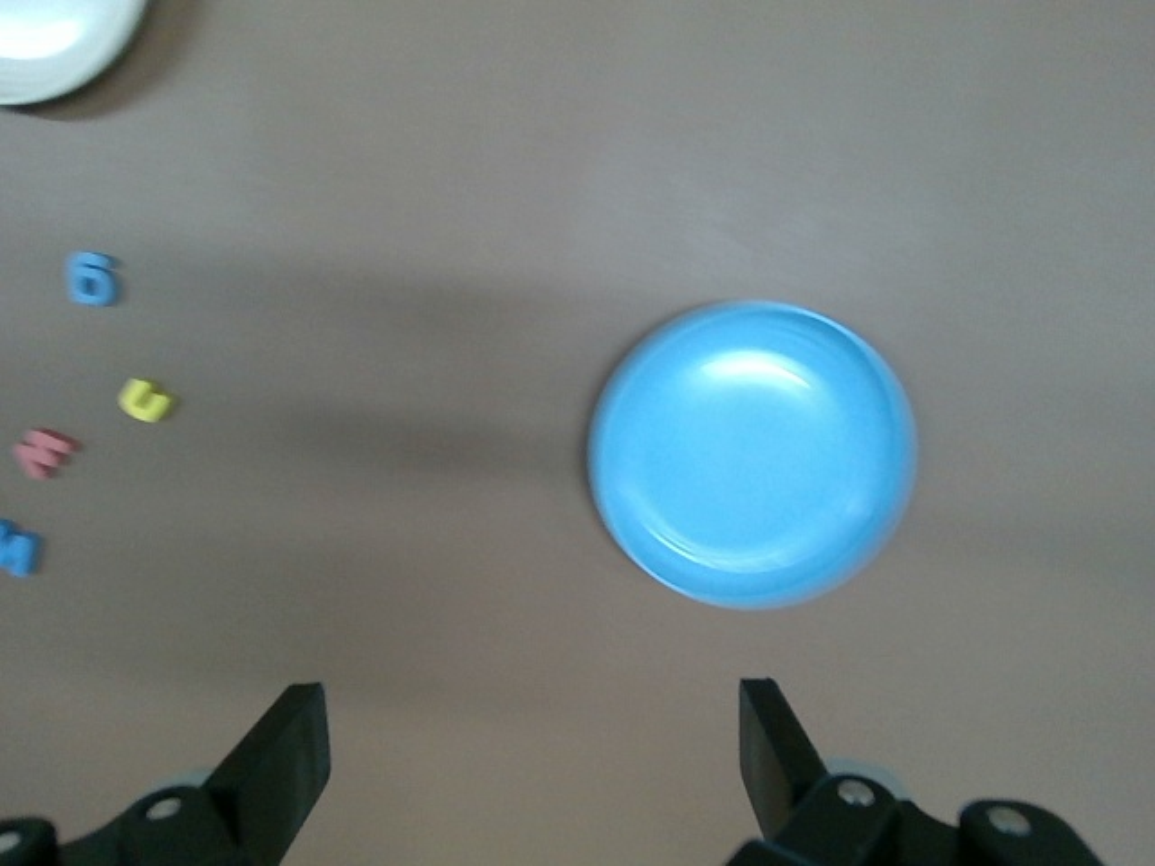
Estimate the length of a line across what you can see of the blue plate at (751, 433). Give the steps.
Physical size ≈ 19.6 cm
Opposite edges: (682, 593), (820, 317)
Size in the image = √((820 − 682)² + (593 − 317)²) = 309 px
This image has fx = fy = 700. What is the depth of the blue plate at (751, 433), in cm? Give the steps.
Distance from the camera = focal length × physical size ÷ size in the image = 700 × 19.6 ÷ 309 = 44.4 cm
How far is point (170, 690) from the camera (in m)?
0.51
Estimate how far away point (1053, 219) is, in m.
0.42
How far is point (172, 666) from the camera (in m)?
0.50
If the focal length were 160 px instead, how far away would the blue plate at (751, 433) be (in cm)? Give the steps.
Distance from the camera = focal length × physical size ÷ size in the image = 160 × 19.6 ÷ 309 = 10.1 cm
